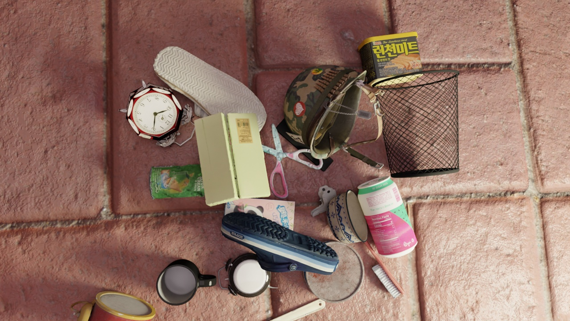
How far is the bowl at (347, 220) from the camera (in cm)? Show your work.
Endpoints: (337, 195), (355, 242)
Actual size: about 11.0 cm
Size in the image = sqrt((355 - 337)^2 + (242 - 195)^2) = 50 px
Focal length: about 410 px
Distance from the camera = focal length * actual size / size in the image = 410 * 11.0 / 50 = 90.2 cm
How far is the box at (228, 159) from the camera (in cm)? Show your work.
Endpoints: (221, 112), (235, 200)
Actual size: about 18.0 cm
Size in the image = sqrt((235 - 221)^2 + (200 - 112)^2) = 89 px
Distance from the camera = focal length * actual size / size in the image = 410 * 18.0 / 89 = 82.9 cm
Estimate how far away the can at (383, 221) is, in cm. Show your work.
Endpoints: (373, 179), (400, 256)
Actual size: about 18.0 cm
Size in the image = sqrt((400 - 373)^2 + (256 - 179)^2) = 82 px
Distance from the camera = focal length * actual size / size in the image = 410 * 18.0 / 82 = 90.0 cm
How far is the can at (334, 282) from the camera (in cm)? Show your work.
Endpoints: (353, 248), (317, 297)
Actual size: about 13.4 cm
Size in the image = sqrt((353 - 317)^2 + (297 - 248)^2) = 61 px
Distance from the camera = focal length * actual size / size in the image = 410 * 13.4 / 61 = 90.1 cm
